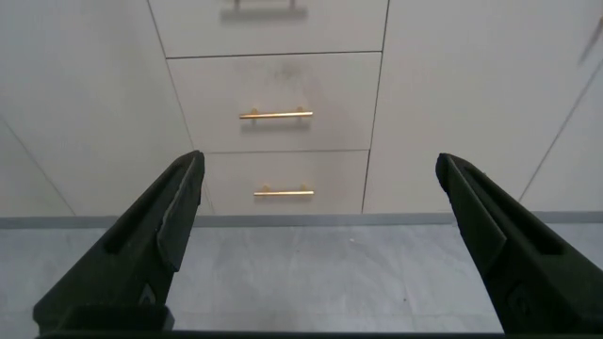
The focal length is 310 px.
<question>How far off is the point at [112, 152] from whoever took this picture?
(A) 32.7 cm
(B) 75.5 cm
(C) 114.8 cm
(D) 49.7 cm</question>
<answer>B</answer>
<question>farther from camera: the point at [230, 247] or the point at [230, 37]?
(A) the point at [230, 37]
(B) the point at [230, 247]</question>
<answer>B</answer>
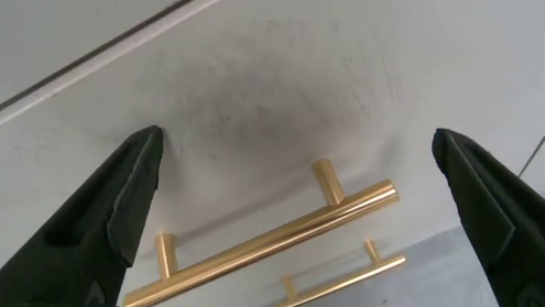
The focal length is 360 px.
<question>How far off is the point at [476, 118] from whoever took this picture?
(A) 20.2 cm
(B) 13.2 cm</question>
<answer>A</answer>
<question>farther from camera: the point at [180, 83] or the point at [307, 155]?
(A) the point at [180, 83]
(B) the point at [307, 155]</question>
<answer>B</answer>
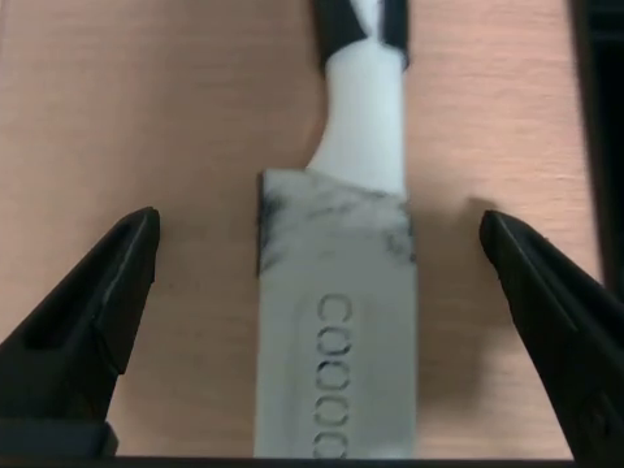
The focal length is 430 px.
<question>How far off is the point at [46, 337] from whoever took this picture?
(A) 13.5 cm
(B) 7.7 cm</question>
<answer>B</answer>
